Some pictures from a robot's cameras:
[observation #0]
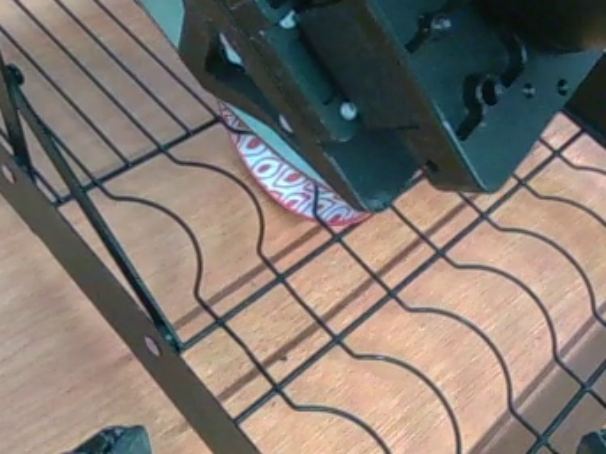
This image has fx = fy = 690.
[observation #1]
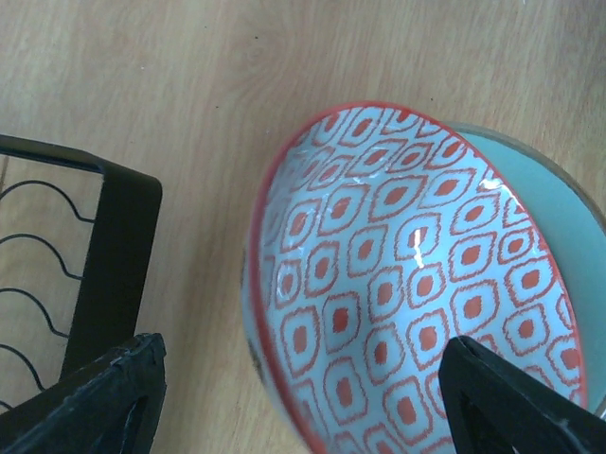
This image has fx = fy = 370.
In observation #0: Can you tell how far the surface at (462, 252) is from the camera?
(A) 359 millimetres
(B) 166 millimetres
A
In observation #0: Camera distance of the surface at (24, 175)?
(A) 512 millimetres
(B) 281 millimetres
B
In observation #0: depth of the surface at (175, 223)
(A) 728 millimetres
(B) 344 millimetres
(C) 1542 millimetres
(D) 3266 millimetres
B
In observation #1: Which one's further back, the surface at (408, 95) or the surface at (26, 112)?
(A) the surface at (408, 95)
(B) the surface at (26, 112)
B
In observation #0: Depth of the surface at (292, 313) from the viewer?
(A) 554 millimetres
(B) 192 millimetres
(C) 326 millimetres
C
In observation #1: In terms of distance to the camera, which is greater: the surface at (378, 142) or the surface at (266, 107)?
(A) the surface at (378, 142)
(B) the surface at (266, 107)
B
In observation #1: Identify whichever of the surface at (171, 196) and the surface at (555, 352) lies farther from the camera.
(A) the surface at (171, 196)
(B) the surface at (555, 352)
A
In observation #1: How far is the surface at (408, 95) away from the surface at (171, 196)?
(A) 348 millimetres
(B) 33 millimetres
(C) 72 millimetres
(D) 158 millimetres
D
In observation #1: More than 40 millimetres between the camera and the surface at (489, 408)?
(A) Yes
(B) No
A
